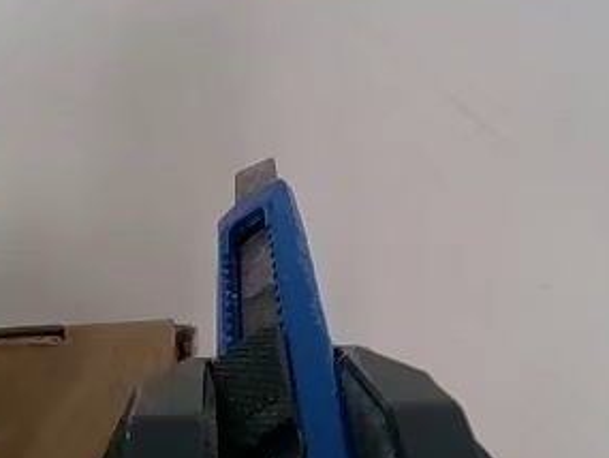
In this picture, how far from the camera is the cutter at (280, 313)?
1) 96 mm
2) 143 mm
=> 1
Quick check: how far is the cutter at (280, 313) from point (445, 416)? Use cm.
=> 2.7 cm.
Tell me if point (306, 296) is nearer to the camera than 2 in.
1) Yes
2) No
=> 2
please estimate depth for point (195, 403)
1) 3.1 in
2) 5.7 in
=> 1
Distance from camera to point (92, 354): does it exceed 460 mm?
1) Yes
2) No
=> 2
